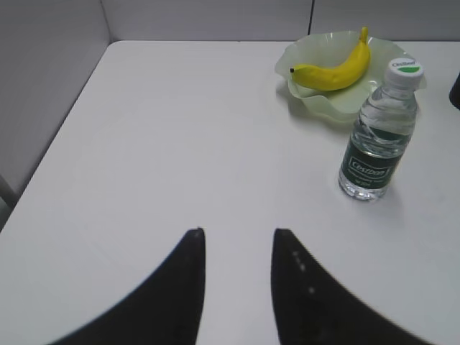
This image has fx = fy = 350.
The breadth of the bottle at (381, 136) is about 6 cm.
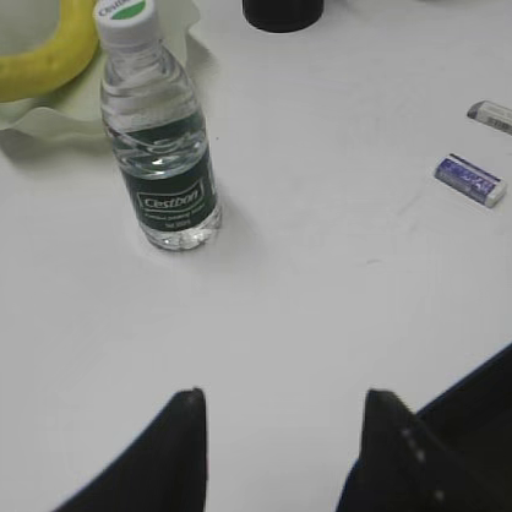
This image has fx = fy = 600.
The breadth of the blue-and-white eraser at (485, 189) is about 2 cm.
